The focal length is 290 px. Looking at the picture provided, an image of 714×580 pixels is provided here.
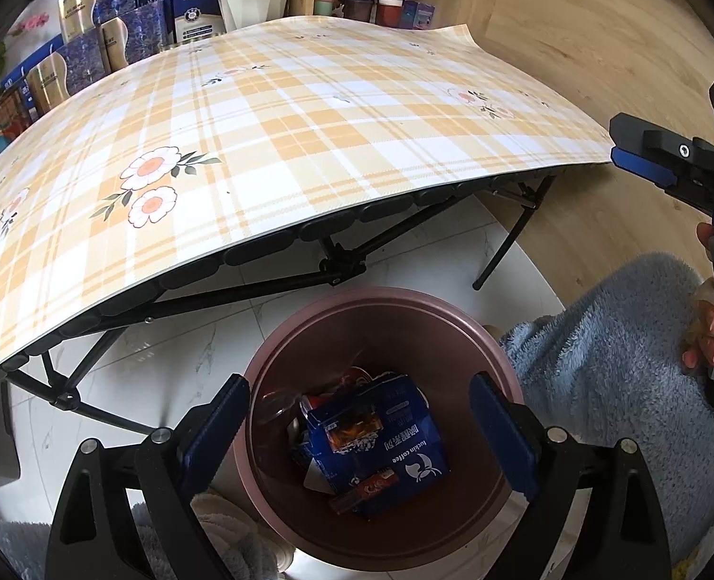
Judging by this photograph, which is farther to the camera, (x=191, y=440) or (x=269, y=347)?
(x=269, y=347)

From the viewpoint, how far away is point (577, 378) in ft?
0.747

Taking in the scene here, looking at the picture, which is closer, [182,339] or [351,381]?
[351,381]

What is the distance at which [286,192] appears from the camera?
0.117 meters

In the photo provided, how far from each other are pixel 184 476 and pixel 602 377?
1.013ft

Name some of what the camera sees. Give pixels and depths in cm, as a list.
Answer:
- bin (312,538): 16.6 cm
- blue coffee carton (398,441): 30.5 cm
- red lighter (367,493): 27.6 cm

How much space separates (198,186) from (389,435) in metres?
0.308

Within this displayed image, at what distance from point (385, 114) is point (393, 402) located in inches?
11.30

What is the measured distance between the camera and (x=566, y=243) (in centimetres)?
66.3

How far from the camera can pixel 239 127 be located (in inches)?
5.68

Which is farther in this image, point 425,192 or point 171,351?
point 171,351

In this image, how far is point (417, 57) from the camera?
29.2 cm

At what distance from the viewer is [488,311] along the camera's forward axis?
688 millimetres

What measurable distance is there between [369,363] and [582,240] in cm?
67.5

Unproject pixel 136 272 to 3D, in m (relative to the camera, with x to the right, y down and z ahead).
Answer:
(-0.084, -0.007, 0.088)

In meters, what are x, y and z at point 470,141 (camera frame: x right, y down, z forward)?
(0.075, -0.099, 0.167)

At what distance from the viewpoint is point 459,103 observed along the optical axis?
20.7 cm

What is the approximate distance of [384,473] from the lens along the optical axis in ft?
0.943
